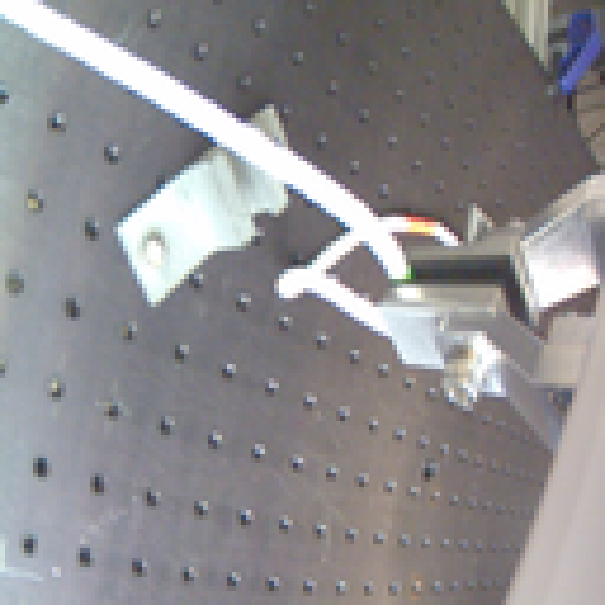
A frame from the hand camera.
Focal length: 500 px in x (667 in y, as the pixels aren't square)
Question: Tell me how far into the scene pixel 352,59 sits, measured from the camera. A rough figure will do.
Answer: ~27 cm

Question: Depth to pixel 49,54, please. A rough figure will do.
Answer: ~17 cm

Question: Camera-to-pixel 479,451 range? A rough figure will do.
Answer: ~35 cm

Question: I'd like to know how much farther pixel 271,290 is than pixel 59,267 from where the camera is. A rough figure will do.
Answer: ~6 cm

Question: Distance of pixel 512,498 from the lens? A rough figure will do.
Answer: ~39 cm

